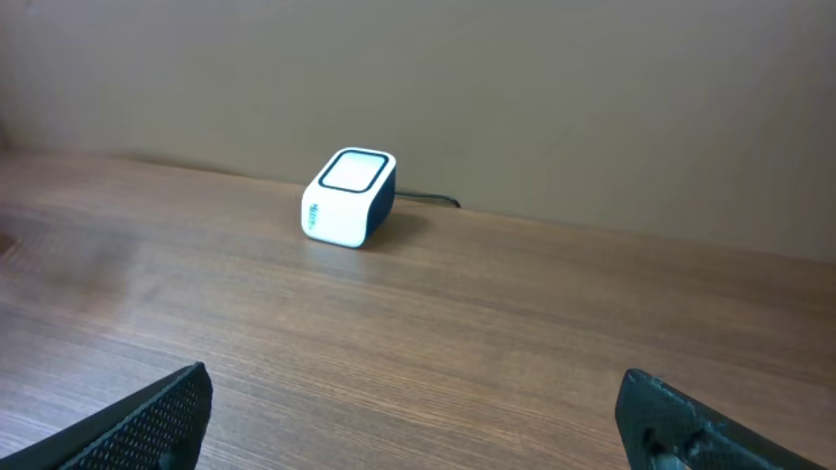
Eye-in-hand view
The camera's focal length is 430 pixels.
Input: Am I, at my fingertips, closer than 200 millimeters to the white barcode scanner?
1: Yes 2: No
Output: 2
